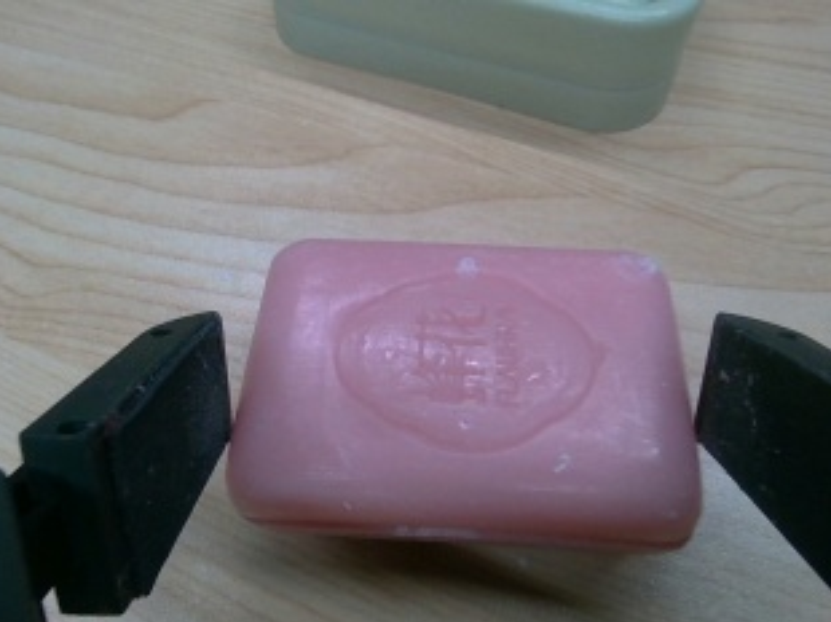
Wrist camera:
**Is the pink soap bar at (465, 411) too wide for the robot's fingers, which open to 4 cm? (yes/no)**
Yes.

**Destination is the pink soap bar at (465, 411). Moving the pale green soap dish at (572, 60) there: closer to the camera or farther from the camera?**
Closer.

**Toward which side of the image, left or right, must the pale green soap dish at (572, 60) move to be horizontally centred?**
Left.

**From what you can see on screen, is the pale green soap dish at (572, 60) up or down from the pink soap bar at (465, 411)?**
Up.

